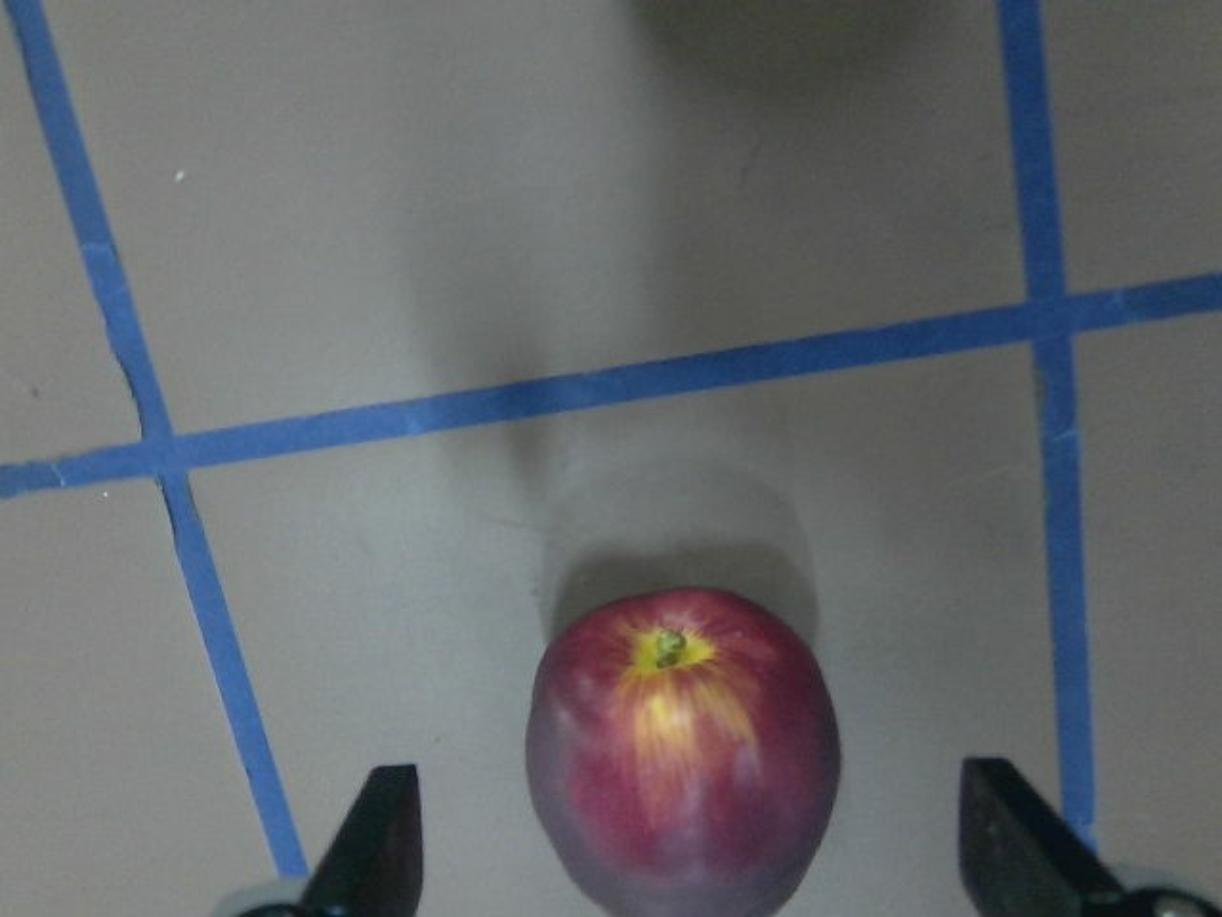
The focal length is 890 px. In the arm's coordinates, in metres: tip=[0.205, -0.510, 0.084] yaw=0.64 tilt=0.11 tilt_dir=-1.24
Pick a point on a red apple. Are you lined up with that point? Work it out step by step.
Red apple: at (684, 746)
Where the gripper would land: (676, 648)
Error right in the image ~ 0.002 m
Error up in the image ~ -0.016 m
Image right, in the arm's axes = (cos(yaw), sin(yaw)) = (cos(0.64), sin(0.64)) = (0.802, 0.597)
Image up, in the arm's axes = (-sin(yaw), cos(yaw)) = (-0.597, 0.802)
Move = error right * image right + error up * image up = 0.002 * (0.802, 0.597) + (-0.016) * (-0.597, 0.802) = (0.011, -0.012) m
Goal = tip + move = (0.205, -0.510) + (0.011, -0.012) = (0.216, -0.522) m
Distance to move = sqrt(0.011**2 + (-0.012)**2) = 0.016 m
Lined up (within 0.02 m)? 0.016 < 0.02, so yes
